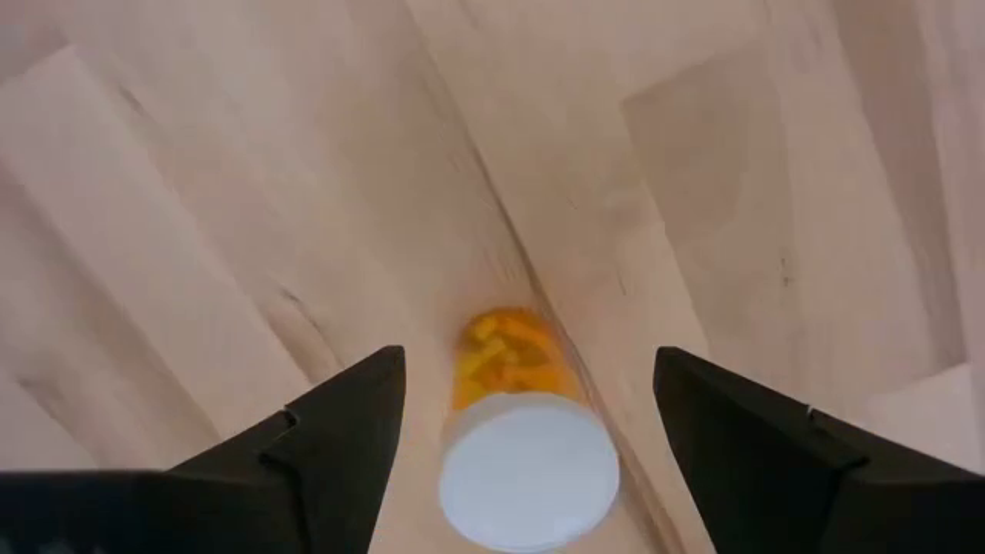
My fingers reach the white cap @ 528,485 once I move 0.0 inches to the left, 1.3 inches down and 0.1 inches back.
